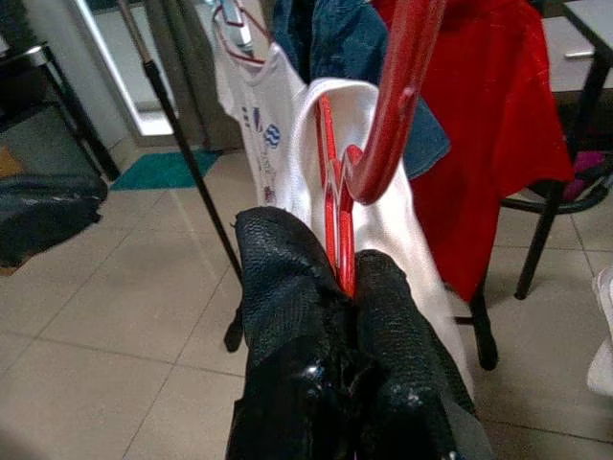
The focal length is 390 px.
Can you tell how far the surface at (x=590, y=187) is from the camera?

about 45.9 in

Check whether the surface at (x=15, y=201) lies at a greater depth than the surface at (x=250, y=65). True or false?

false

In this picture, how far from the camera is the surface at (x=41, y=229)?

about 6.7 in

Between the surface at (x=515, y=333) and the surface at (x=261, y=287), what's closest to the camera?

the surface at (x=261, y=287)

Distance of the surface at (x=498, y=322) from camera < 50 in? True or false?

true

